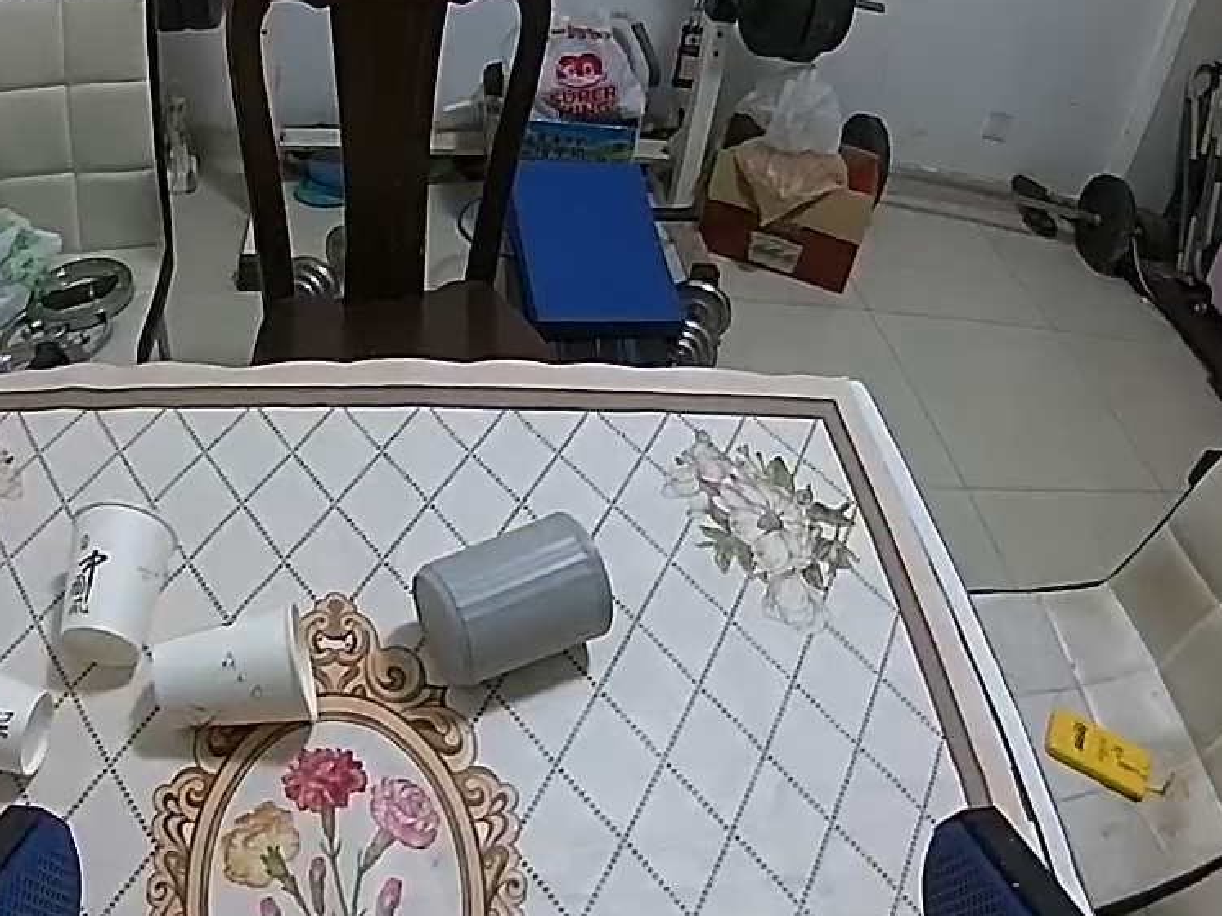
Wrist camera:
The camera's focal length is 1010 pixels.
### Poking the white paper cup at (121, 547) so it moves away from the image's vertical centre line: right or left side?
right

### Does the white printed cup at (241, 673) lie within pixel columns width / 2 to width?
no

